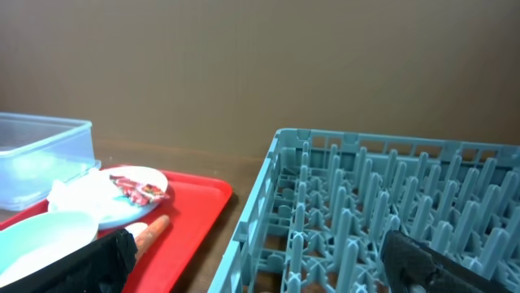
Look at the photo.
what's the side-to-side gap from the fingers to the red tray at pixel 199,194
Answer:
11.0 centimetres left.
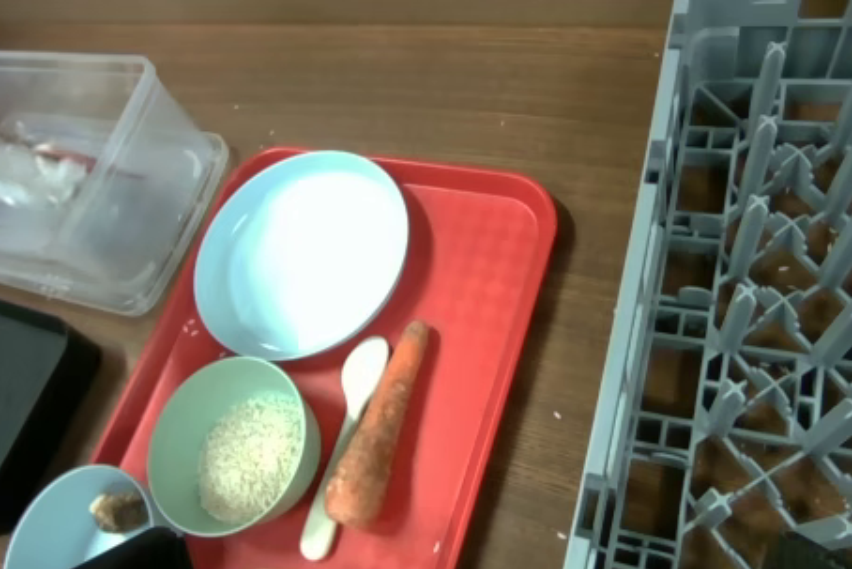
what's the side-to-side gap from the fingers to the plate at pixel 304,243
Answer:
14.0 centimetres left.
